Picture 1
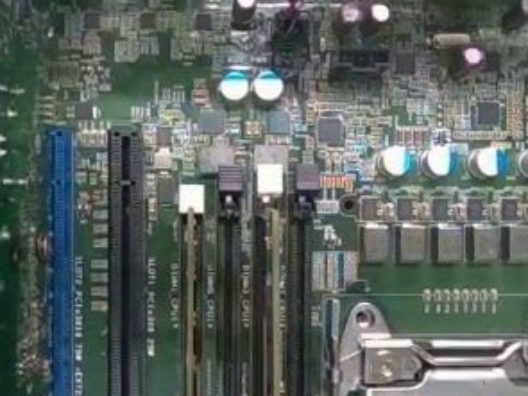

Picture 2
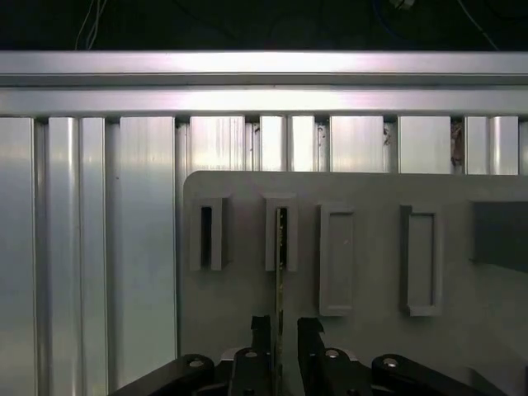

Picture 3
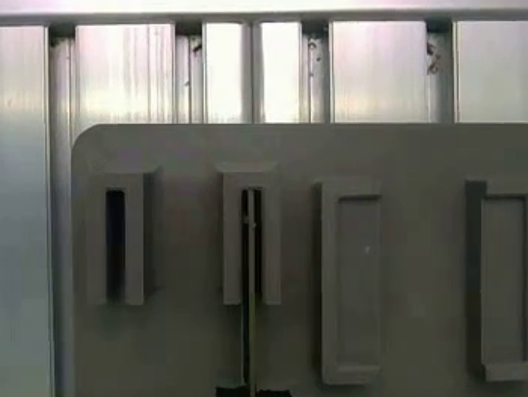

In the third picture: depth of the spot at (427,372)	187 mm.
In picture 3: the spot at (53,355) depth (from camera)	182 mm.
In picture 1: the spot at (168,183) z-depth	202 mm.
